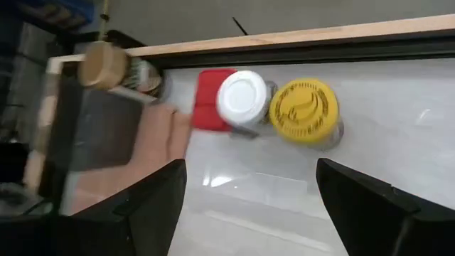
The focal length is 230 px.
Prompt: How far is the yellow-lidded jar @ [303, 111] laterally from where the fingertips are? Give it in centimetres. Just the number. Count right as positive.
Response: 4.1

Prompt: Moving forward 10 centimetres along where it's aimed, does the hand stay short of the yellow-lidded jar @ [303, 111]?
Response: nope

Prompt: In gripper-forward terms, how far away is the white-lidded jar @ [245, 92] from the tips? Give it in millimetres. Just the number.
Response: 98

